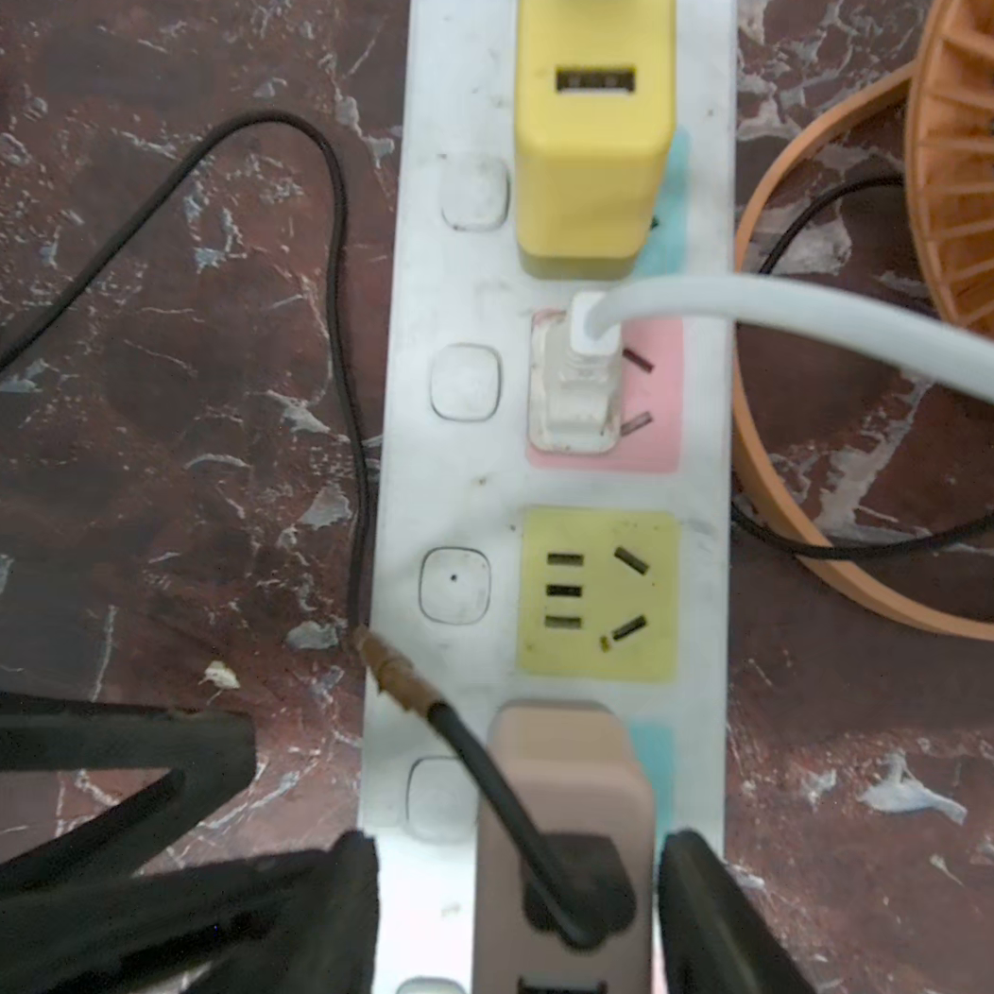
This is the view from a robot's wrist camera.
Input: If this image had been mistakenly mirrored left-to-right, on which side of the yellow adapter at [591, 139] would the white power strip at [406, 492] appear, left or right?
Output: right
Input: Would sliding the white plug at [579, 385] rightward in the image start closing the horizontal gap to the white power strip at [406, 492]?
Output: no
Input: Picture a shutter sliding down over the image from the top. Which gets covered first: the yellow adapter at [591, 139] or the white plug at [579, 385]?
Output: the yellow adapter
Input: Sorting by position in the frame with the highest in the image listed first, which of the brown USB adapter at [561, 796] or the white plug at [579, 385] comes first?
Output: the white plug
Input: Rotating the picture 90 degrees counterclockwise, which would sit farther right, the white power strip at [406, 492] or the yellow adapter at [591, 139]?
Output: the white power strip
